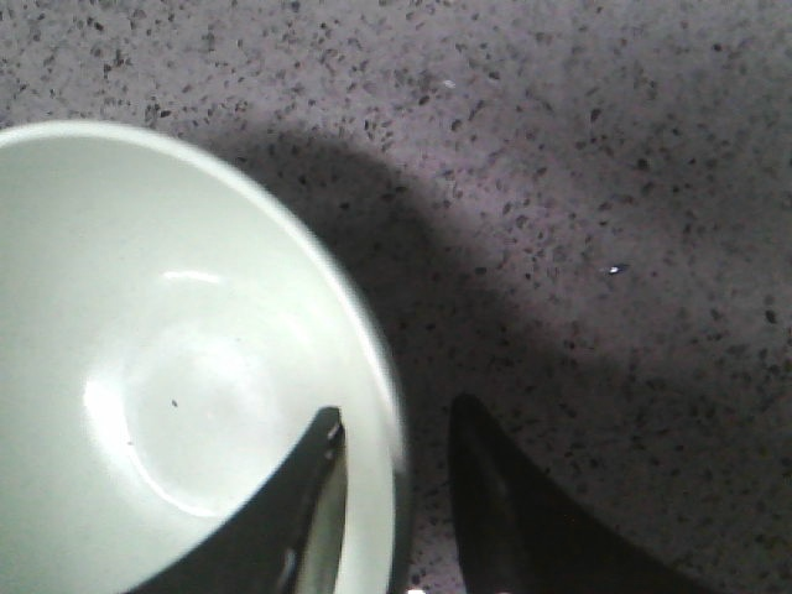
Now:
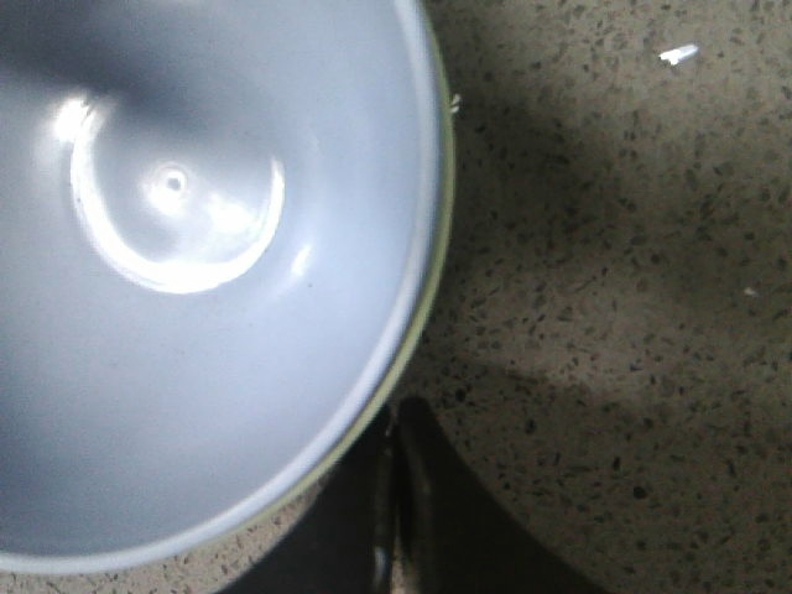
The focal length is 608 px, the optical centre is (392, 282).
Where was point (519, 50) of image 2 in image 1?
[464, 257]
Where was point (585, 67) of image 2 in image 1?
[527, 279]
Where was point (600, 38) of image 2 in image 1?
[541, 252]
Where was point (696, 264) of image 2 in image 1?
[630, 475]
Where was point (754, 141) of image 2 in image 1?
[684, 363]
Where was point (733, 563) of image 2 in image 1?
out of view
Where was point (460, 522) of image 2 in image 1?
on the gripper
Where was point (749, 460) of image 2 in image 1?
out of view
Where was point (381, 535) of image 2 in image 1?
on the gripper
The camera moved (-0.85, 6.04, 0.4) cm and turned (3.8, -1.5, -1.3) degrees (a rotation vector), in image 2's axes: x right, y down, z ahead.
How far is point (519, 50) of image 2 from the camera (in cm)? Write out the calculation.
In image 1: (464, 257)
Lens distortion: small
With the camera's turn undone = (464, 257) rotated by (-3.8, 1.5, 1.3) degrees = (480, 299)
Disparity in y = 299 - 50 = 249 px
Pixels from centre = 299 - 282 = 17 px
Depth = (focal length * move down - pixels from centre * move ahead) / disparity = (608 * 6.04 - 17 * 0.4) / 249 = (3672.32 - 6.8) / 249 = 3665.52 / 249 = 14.7 cm
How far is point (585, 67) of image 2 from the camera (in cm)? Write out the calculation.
In image 1: (527, 279)
Lens distortion: small
With the camera's turn undone = (527, 279) rotated by (-3.8, 1.5, 1.3) degrees = (544, 323)
Disparity in y = 323 - 67 = 256 px
Pixels from centre = 323 - 282 = 41 px
Depth = (focal length * move down - pixels from centre * move ahead) / disparity = (608 * 6.04 - 41 * 0.4) / 256 = (3672.32 - 16.4) / 256 = 3655.92 / 256 = 14.3 cm
